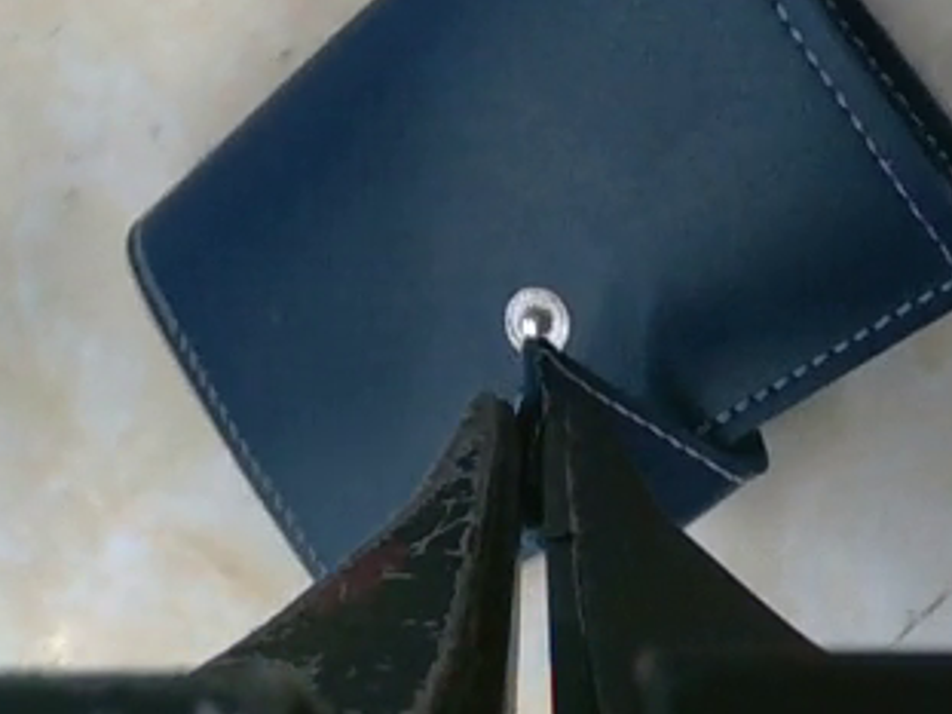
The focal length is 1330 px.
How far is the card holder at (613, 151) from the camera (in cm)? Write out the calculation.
Actual span ≈ 7.8 cm
Edge pixels: (362, 9), (749, 476)
Span in pixels = sqrt((749 - 362)^2 + (476 - 9)^2) = 607 px
Distance from the camera = focal length * actual span / span in pixels = 1330 * 7.8 / 607 = 17.1 cm
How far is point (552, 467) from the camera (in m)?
0.118
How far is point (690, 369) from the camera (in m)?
0.161
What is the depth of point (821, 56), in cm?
15.1
